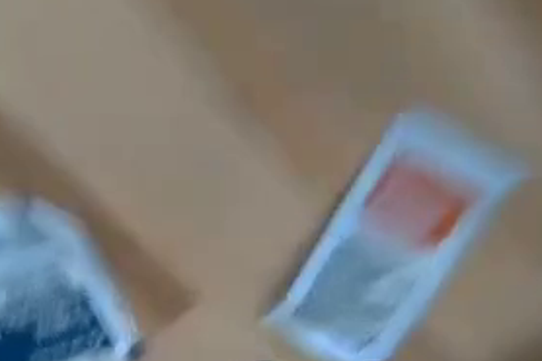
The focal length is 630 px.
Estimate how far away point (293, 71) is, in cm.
13.4
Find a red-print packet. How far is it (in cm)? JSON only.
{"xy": [390, 246], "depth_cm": 15.9}
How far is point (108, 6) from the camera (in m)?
0.12
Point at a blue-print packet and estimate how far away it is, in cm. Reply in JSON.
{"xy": [12, 307], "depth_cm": 15.9}
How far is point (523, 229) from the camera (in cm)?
15.9
